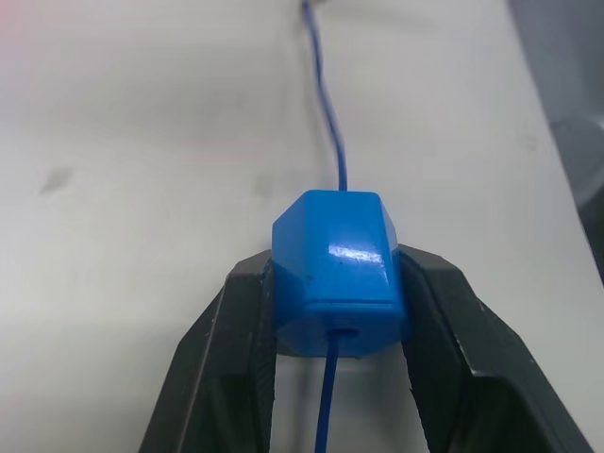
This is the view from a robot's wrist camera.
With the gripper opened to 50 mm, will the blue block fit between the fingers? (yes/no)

Yes.

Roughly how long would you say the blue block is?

It measures roughly 39 mm.

